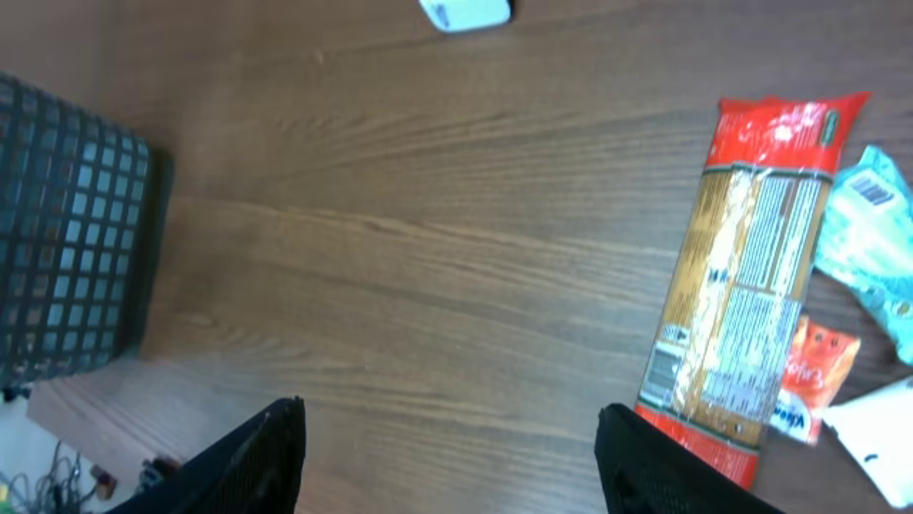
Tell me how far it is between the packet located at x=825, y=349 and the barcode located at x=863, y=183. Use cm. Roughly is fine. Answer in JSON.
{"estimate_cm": 11}
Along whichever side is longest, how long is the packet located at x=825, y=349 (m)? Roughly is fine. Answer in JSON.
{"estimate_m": 0.07}
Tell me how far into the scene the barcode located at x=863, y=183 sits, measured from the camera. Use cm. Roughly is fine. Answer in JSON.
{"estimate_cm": 30}
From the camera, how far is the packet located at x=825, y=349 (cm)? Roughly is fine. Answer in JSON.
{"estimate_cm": 29}
